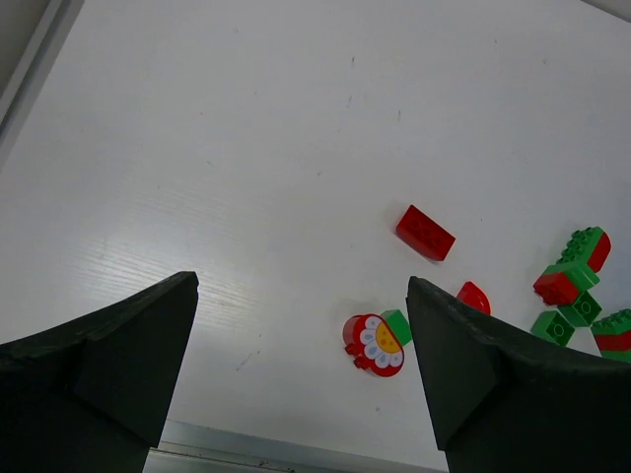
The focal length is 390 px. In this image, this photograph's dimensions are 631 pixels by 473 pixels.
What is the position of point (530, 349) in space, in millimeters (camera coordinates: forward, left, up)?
(77, -43, -22)

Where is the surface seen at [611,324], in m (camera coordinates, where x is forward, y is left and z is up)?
(0.447, -0.346, -0.099)

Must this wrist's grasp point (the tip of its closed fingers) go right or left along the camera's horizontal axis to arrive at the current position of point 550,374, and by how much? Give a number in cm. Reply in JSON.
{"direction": "right", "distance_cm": 4.2}

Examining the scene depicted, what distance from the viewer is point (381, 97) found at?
0.47 metres

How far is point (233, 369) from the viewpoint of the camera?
363 millimetres

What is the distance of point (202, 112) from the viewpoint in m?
0.41

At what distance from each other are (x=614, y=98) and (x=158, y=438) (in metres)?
0.72

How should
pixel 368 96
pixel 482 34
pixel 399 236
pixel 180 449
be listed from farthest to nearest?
pixel 482 34, pixel 368 96, pixel 399 236, pixel 180 449

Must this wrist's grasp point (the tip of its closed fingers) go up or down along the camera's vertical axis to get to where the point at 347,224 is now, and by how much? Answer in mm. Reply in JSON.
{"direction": "up", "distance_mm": 34}

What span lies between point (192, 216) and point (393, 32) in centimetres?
34.8

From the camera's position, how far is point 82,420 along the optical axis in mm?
78

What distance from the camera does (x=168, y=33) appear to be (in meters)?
0.42

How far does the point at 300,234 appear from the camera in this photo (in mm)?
405

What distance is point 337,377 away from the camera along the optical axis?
1.259 ft

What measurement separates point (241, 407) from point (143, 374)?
0.919ft

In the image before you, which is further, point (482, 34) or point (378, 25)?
point (482, 34)

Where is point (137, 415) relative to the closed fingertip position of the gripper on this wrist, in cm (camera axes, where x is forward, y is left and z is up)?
(-4.7, 4.1, -3.0)

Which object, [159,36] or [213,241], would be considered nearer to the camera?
[213,241]

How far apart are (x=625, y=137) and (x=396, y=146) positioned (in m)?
0.37

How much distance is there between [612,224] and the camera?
512mm

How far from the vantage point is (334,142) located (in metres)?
0.44

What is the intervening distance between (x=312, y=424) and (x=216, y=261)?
0.596ft

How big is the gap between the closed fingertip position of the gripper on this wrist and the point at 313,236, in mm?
259

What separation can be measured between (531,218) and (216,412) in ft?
1.40

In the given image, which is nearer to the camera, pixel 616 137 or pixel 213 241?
pixel 213 241

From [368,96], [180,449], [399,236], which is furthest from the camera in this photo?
[368,96]

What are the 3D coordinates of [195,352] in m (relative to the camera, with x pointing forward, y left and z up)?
(0.358, 0.111, -0.104)
